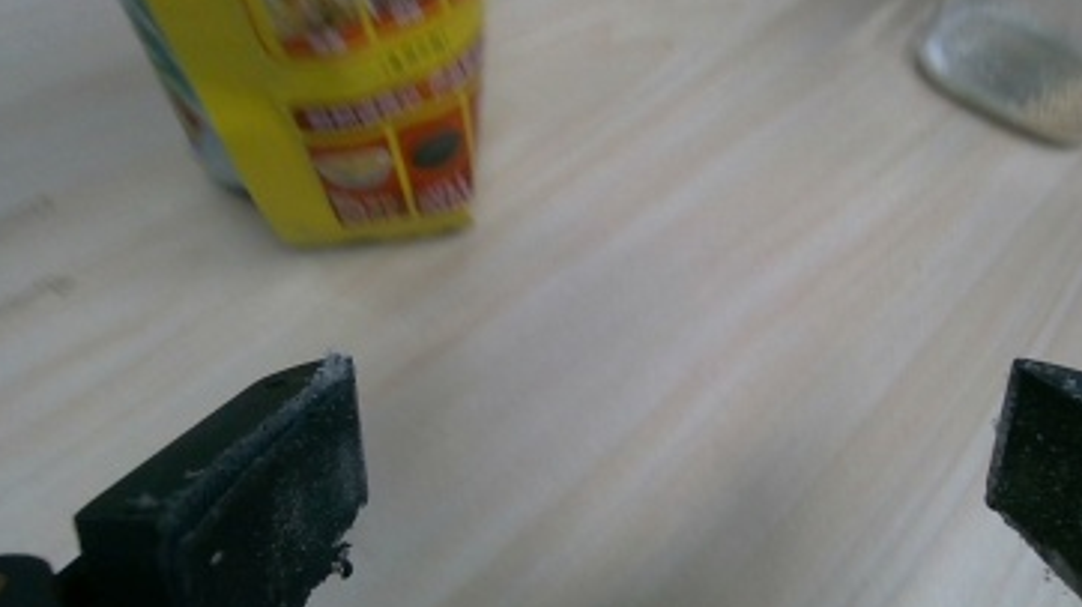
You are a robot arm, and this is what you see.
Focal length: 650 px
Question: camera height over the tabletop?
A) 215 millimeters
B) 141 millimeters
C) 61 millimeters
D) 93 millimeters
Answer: B

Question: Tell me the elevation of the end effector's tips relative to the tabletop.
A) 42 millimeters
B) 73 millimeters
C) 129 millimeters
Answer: A

